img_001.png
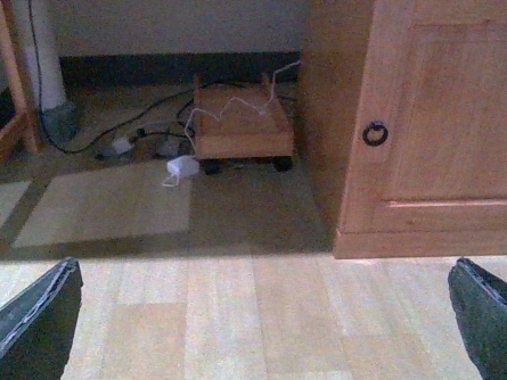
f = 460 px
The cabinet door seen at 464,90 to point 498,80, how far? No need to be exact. 55 mm
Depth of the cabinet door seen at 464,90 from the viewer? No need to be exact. 763 mm
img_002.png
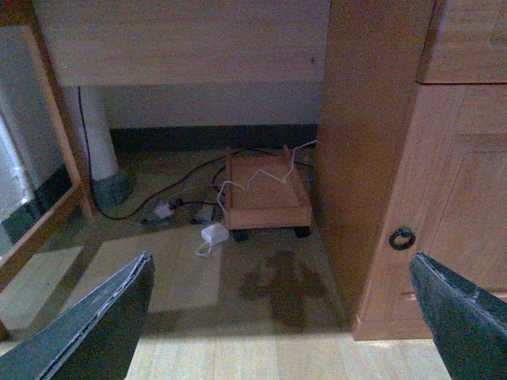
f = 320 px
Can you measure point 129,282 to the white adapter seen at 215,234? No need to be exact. 861 mm
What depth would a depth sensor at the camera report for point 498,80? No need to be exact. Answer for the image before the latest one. 758 mm
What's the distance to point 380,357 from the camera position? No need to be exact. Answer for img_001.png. 733 mm
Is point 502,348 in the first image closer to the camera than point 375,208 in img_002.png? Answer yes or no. Yes
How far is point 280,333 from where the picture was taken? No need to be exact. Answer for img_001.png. 770 mm
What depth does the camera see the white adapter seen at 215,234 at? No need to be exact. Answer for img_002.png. 934 mm
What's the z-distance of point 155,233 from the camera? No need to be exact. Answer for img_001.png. 981 mm
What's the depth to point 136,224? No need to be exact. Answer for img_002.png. 1003 mm
